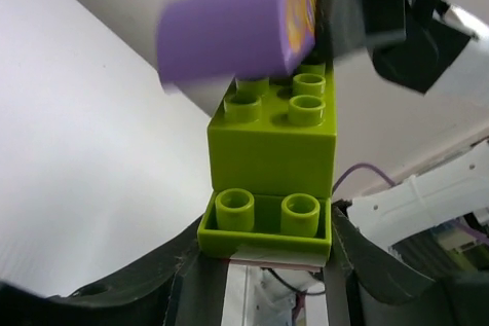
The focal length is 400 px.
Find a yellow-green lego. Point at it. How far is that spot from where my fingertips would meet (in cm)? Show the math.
Where the fingertips would meet: at (274, 214), depth ≈ 14.9 cm
Yellow-green lego: at (273, 127), depth ≈ 9.8 cm
Forward = object depth − fingertip depth = 9.8 − 14.9 = -5.1 cm
Right of the fingertips ≈ 0.2 cm
Down from the fingertips ≈ -2.7 cm
Distance = √(forward² + right² + down²) = √((-5.1)² + 0.2² + (-2.7)²) = 5.8 cm
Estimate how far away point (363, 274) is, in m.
0.08
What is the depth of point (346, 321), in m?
0.08
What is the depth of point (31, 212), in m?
0.36
